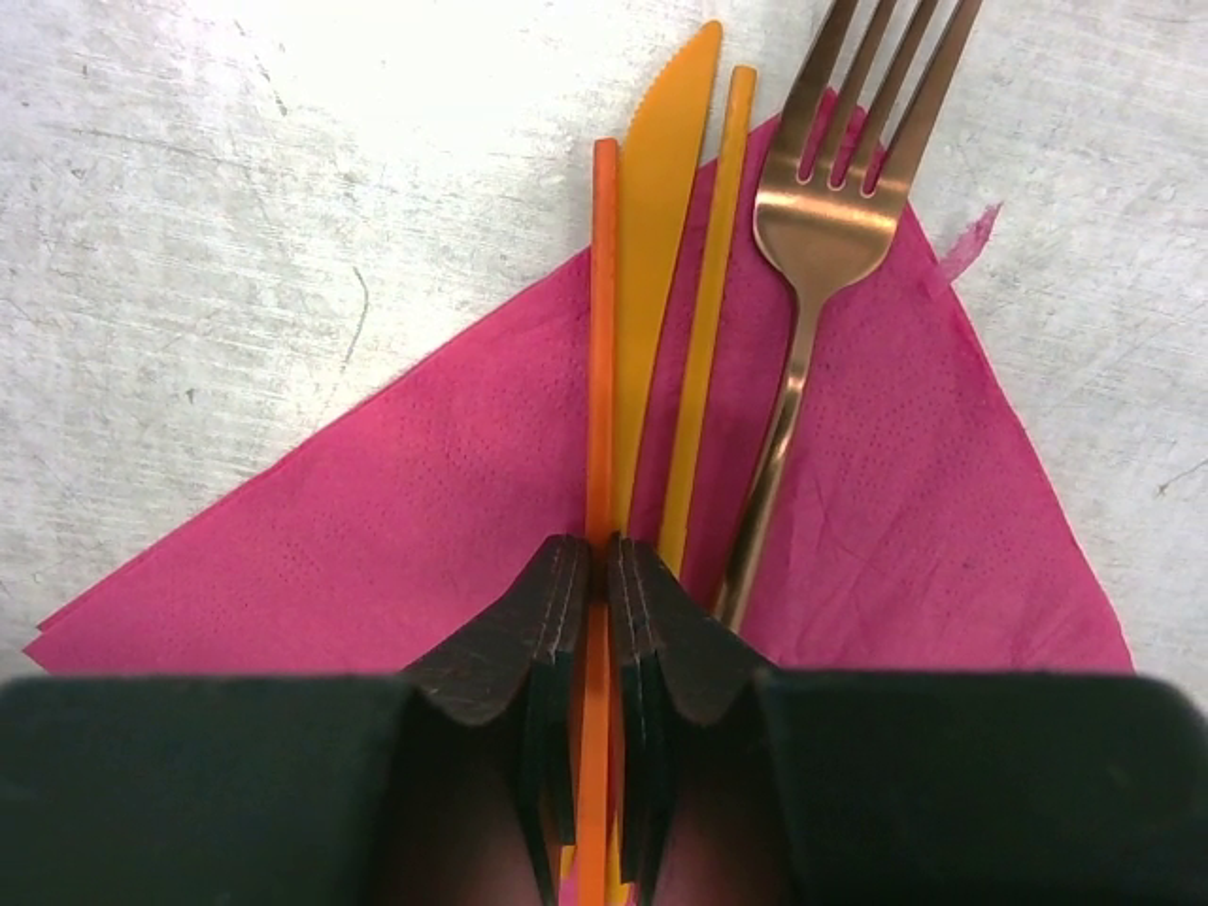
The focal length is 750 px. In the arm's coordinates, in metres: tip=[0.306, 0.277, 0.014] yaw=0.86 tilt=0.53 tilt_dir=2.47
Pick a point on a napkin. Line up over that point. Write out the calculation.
Napkin: at (925, 548)
Where the gripper would land: (586, 530)
Offset right in the picture ≈ 0.072 m
Offset up in the picture ≈ -0.004 m
Picture right, in the arm's axes = (cos(yaw), sin(yaw)) = (cos(0.86), sin(0.86)) = (0.652, 0.758)
Picture up, in the arm's axes = (-sin(yaw), cos(yaw)) = (-0.758, 0.652)
Move = offset right × picture right + offset up × picture up = 0.072 × (0.652, 0.758) + (-0.004) × (-0.758, 0.652) = (0.050, 0.052) m
Target = tip + move = (0.306, 0.277) + (0.050, 0.052) = (0.356, 0.329) m
Distance to move = √(0.050² + 0.052²) = 0.072 m
Already lined up (within 0.02 m)? 0.072 ≥ 0.02, so no
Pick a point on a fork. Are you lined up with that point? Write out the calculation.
Fork: at (823, 225)
Where the gripper would land: (586, 530)
Offset right in the picture ≈ 0.042 m
Offset up in the picture ≈ 0.061 m
Picture right, in the arm's axes = (cos(yaw), sin(yaw)) = (cos(0.86), sin(0.86)) = (0.652, 0.758)
Picture up, in the arm's axes = (-sin(yaw), cos(yaw)) = (-0.758, 0.652)
Move = offset right × picture right + offset up × picture up = 0.042 × (0.652, 0.758) + 0.061 × (-0.758, 0.652) = (-0.019, 0.072) m
Target = tip + move = (0.306, 0.277) + (-0.019, 0.072) = (0.287, 0.349) m
Distance to move = √((-0.019)² + 0.072²) = 0.074 m
Lined up (within 0.02 m)? 0.074 ≥ 0.02, so no
